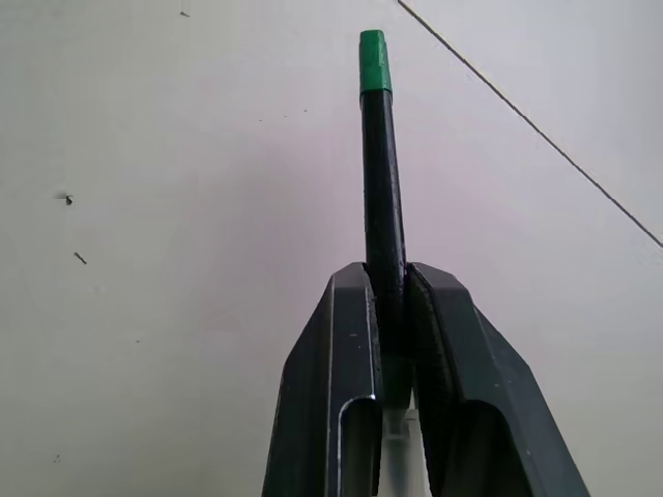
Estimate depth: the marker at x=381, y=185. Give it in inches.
around 3.7in
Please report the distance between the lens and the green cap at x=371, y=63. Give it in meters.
around 0.104m
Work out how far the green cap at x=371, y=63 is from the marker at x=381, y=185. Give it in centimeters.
around 3.5cm
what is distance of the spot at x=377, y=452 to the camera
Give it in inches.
around 2.5in
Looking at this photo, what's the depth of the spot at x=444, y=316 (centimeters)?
around 6.9cm
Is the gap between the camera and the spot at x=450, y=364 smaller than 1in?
no
